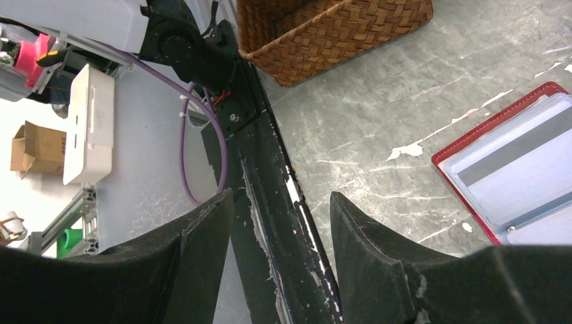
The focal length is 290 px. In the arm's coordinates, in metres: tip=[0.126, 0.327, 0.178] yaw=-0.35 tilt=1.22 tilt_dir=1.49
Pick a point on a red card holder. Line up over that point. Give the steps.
Red card holder: pixel (549, 88)
Spot straight below the gripper: (389, 216)
Error right in the picture ≈ 0.134 m
Error up in the picture ≈ 0.089 m
Picture right, in the arm's axes = (cos(yaw), sin(yaw)) = (cos(-0.35), sin(-0.35)) = (0.939, -0.343)
Picture up, in the arm's axes = (-sin(yaw), cos(yaw)) = (0.343, 0.939)
Move = error right × picture right + error up × picture up = 0.134 × (0.939, -0.343) + 0.089 × (0.343, 0.939) = (0.156, 0.038) m
Target = tip + move = (0.126, 0.327) + (0.156, 0.038) = (0.282, 0.365) m
Distance to move = √(0.156² + 0.038²) = 0.161 m
Lined up to begin with (within 0.02 m)? 0.161 ≥ 0.02, so no
